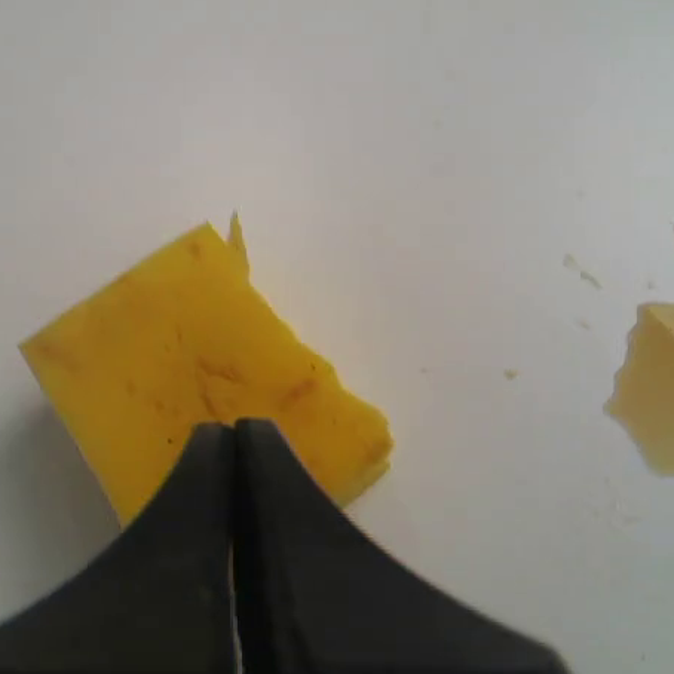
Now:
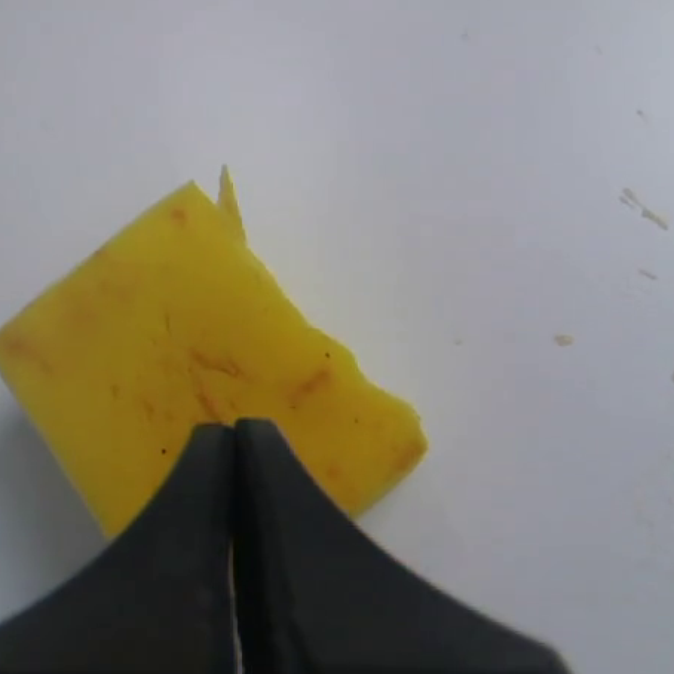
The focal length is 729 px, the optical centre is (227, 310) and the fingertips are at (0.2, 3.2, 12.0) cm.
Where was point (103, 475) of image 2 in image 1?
[117, 460]
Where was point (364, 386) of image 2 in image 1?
[342, 394]
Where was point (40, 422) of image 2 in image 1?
[64, 413]
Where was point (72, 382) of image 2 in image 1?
[93, 380]
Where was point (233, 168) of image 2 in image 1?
[242, 213]
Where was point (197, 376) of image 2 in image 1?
[202, 380]
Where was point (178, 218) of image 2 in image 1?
[194, 252]
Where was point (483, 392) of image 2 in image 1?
[444, 414]
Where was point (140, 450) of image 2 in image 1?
[149, 440]
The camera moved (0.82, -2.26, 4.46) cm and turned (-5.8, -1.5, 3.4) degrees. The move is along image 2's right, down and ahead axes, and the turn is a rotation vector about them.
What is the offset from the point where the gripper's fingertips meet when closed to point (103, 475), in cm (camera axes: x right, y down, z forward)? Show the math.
In image 1: (117, 460)
Lens distortion: small
Corrected for the turn = (117, 460) rotated by (5.8, 1.5, -3.4) degrees = (145, 390)
Disparity in y = 390 - 475 = -85 px
Pixels from centre = 390 - 310 = 80 px
Depth = (focal length · move down - pixels from centre · move ahead) / disparity = (729 · (-2.26) - 80 · 4.46) / (-85) = (-1647.54 - 356.8) / (-85) = -2004.34 / (-85) = 23.6 cm
Right of the camera = (x - centre x) · depth / focal length = (103 - 227) · 23.6 / 729 = -4.0 cm
Down from the camera = (y - centre y) · depth / focal length = (475 - 310) · 23.6 / 729 = 5.3 cm
Offset = (right, down, depth) - fingertips = (-4.0, 5.3, 23.6) - (0.2, 3.2, 12.0) = (-4.2, 2.1, 11.6) cm
Between the fingers? no
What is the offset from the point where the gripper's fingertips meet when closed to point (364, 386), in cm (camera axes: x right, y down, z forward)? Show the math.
In image 1: (342, 394)
Lens distortion: small
Corrected for the turn = (342, 394) rotated by (5.8, 1.5, -3.4) degrees = (363, 313)
Disparity in y = 313 - 386 = -73 px
Pixels from centre = 313 - 310 = 3 px
Depth = (focal length · move down - pixels from centre · move ahead) / disparity = (729 · (-2.26) - 3 · 4.46) / (-73) = (-1647.54 - 13.38) / (-73) = -1660.92 / (-73) = 22.8 cm
Right of the camera = (x - centre x) · depth / focal length = (364 - 227) · 22.8 / 729 = 4.3 cm
Down from the camera = (y - centre y) · depth / focal length = (386 - 310) · 22.8 / 729 = 2.4 cm
Offset = (right, down, depth) - fingertips = (4.3, 2.4, 22.8) - (0.2, 3.2, 12.0) = (4.1, -0.8, 10.8) cm
Between the fingers? no
